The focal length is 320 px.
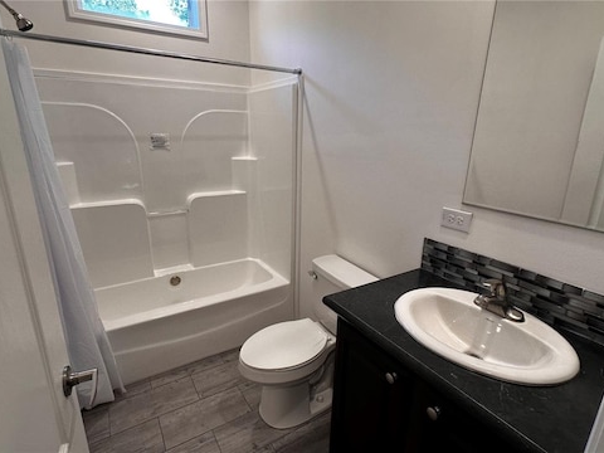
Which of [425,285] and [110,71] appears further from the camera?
[110,71]

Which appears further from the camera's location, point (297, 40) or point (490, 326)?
point (297, 40)

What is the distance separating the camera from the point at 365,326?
1.04 meters

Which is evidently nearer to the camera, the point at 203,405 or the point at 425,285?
the point at 425,285

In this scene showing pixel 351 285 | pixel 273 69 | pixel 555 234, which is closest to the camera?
pixel 555 234

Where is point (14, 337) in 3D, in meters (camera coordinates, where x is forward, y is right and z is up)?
(0.51, -0.46, -0.18)

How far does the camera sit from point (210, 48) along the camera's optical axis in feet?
8.48

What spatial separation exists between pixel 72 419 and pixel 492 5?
1.75 m

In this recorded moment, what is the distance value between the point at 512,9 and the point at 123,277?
9.06 ft

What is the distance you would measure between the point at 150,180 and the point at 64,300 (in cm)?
116

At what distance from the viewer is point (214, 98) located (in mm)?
2654

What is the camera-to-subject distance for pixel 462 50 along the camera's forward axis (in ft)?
4.04

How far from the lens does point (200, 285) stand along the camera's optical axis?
9.16ft

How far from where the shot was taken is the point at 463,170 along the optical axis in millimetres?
1285

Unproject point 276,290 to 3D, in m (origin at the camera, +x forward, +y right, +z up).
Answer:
(2.40, -0.19, -0.47)

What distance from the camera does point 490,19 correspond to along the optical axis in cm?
114

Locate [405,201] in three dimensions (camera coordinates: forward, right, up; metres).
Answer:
(1.53, 0.49, 0.11)

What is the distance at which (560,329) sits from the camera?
3.46 feet

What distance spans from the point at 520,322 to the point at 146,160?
2.52 meters

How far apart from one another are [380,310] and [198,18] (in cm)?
261

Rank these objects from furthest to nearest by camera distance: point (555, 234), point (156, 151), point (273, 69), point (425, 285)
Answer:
point (156, 151)
point (273, 69)
point (425, 285)
point (555, 234)

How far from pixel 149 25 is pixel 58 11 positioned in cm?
55

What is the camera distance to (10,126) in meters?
0.60
